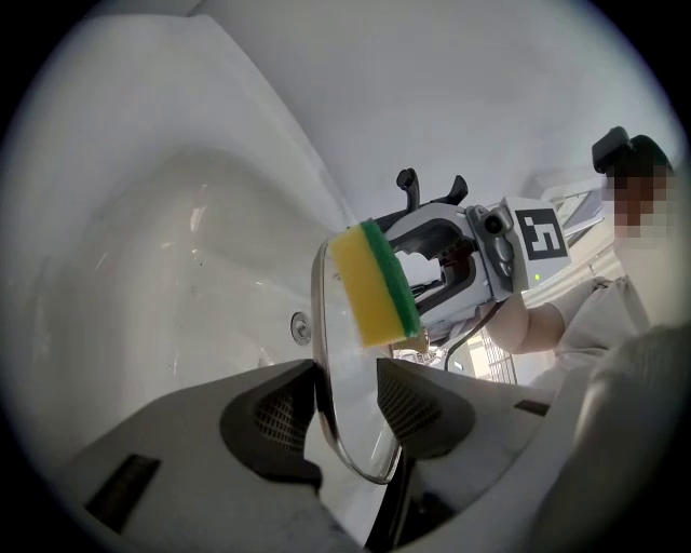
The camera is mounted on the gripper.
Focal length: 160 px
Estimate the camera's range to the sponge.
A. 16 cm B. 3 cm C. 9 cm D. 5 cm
C
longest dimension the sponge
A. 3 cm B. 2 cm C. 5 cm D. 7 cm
D
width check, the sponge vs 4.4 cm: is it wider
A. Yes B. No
B
